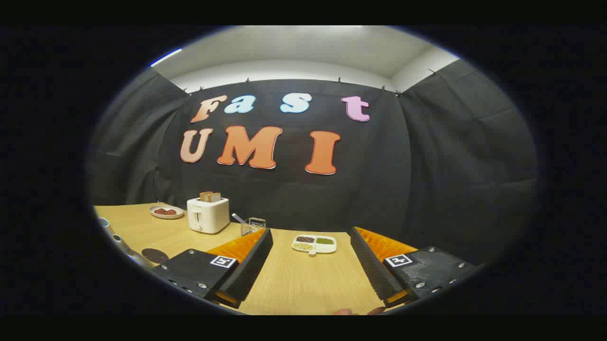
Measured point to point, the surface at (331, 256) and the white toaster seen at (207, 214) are 50.3 cm apart.
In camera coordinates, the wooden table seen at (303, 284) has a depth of 27.8 cm.
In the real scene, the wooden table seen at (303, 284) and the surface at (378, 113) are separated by 100.7 cm, point to point.
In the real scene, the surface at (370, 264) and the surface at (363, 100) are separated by 99.8 cm, point to point.
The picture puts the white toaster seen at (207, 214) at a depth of 47.9 cm.
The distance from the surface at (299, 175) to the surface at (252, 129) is 40.3 cm.
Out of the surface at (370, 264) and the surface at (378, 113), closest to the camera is the surface at (370, 264).
